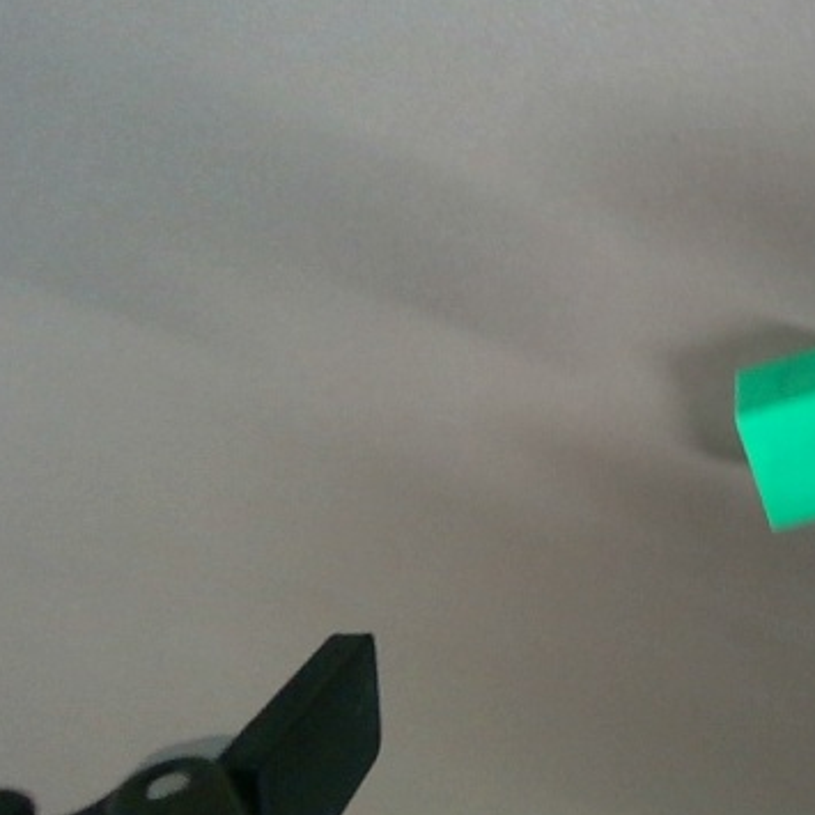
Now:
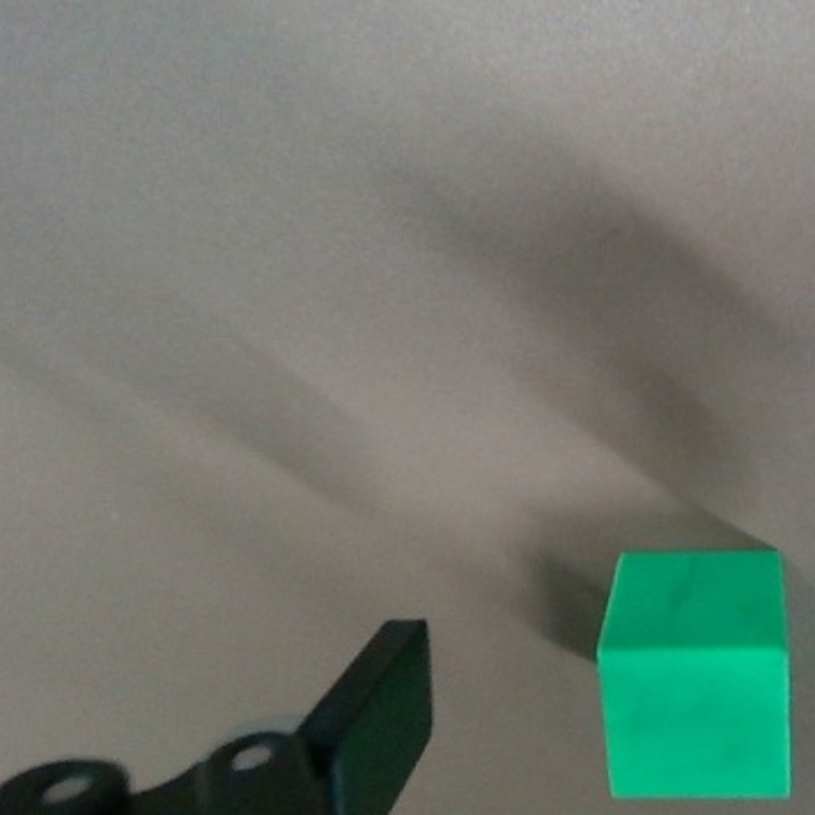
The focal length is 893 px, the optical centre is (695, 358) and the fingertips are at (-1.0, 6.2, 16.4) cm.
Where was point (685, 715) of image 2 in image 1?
[806, 447]
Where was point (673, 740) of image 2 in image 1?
[803, 467]
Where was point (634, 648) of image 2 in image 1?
[761, 408]
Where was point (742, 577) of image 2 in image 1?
out of view
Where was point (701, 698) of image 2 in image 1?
out of view
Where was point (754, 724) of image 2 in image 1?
out of view
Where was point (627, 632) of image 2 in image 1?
[753, 400]
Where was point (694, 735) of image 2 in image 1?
out of view
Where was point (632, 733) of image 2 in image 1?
[774, 474]
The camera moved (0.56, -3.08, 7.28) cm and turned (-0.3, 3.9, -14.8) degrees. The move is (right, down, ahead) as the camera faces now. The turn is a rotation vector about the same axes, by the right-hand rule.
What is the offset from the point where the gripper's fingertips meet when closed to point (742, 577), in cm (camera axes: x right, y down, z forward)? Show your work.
In image 1: out of view, so can't triangulate
Depth ≈ 16.8 cm
Right of the camera = (x − centre x) × depth ÷ focal length = (742 − 695) × 16.8 ÷ 893 = 0.9 cm
Down from the camera = (y − centre y) × depth ÷ focal length = (577 − 358) × 16.8 ÷ 893 = 4.1 cm
From the fingertips = (right, down, depth) − fingertips = (0.9, 4.1, 16.8) − (-1.0, 6.2, 16.4) = (1.9, -2.1, 0.4) cm
Would the fingertips close on that exact spot? no
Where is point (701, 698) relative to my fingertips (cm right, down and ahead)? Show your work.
In image 1: out of view, so can't triangulate
Depth ≈ 14.8 cm
Right of the camera = (x − centre x) × depth ÷ focal length = (701 − 695) × 14.8 ÷ 893 = 0.1 cm
Down from the camera = (y − centre y) × depth ÷ focal length = (698 − 358) × 14.8 ÷ 893 = 5.6 cm
From the fingertips = (right, down, depth) − fingertips = (0.1, 5.6, 14.8) − (-1.0, 6.2, 16.4) = (1.1, -0.6, -1.6) cm
Would the fingertips close on that exact spot? yes
